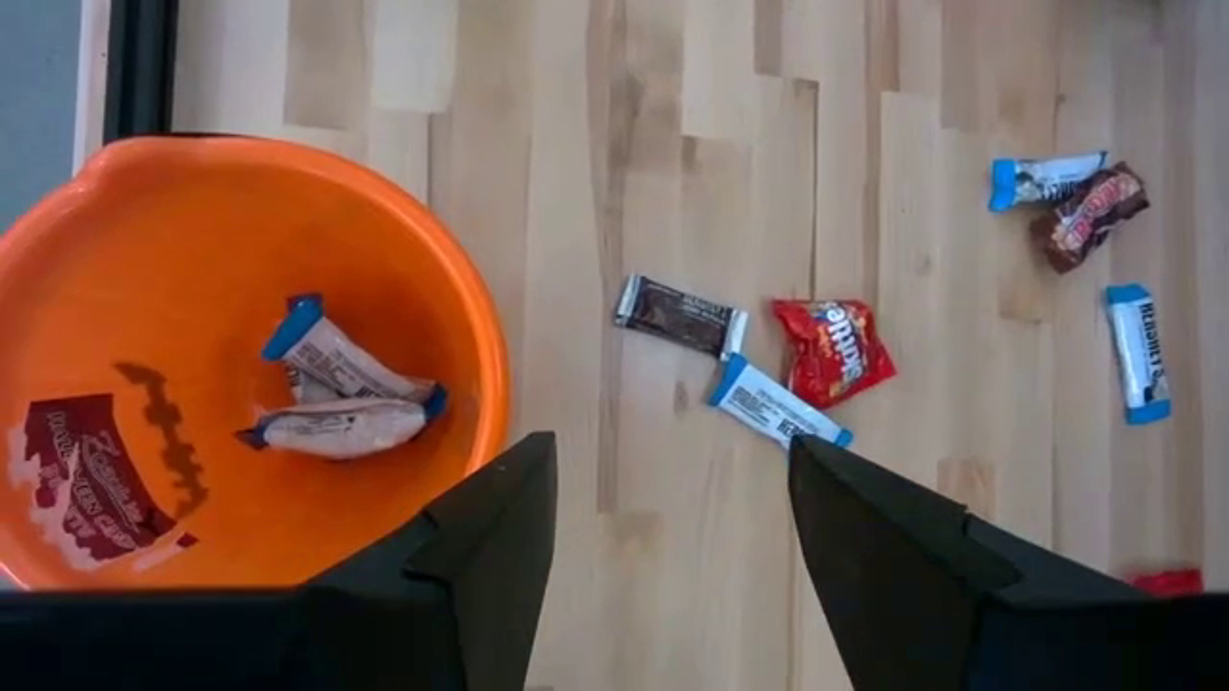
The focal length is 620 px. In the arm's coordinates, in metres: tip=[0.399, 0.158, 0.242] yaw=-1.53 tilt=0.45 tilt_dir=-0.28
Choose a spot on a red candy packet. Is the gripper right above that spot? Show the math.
Red candy packet: at (842, 361)
Going straight down, the gripper lands at: (575, 416)
Offset right in the picture ≈ 0.153 m
Offset up in the picture ≈ 0.031 m
Picture right, in the arm's axes = (cos(yaw), sin(yaw)) = (cos(-1.53), sin(-1.53)) = (0.041, -0.999)
Picture up, in the arm's axes = (-sin(yaw), cos(yaw)) = (0.999, 0.041)
Move = offset right * picture right + offset up * picture up = 0.153 * (0.041, -0.999) + 0.031 * (0.999, 0.041) = (0.037, -0.152) m
New position = tip + move = (0.399, 0.158) + (0.037, -0.152) = (0.436, 0.006) m
Length of the move = sqrt(0.037^2 + (-0.152)^2) = 0.156 m
Lined up (within 0.02 m)? 0.156 >= 0.02, so no
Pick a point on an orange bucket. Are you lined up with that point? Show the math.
Orange bucket: at (206, 227)
Going straight down, the gripper lands at: (575, 416)
Offset right in the picture ≈ -0.146 m
Offset up in the picture ≈ 0.076 m
Picture right, in the arm's axes = (cos(yaw), sin(yaw)) = (cos(-1.53), sin(-1.53)) = (0.041, -0.999)
Picture up, in the arm's axes = (-sin(yaw), cos(yaw)) = (0.999, 0.041)
Move = offset right * picture right + offset up * picture up = -0.146 * (0.041, -0.999) + 0.076 * (0.999, 0.041) = (0.070, 0.149) m
New position = tip + move = (0.399, 0.158) + (0.070, 0.149) = (0.469, 0.307) m
Length of the move = sqrt(0.070^2 + 0.149^2) = 0.165 m
Lined up (within 0.02 m)? 0.165 >= 0.02, so no
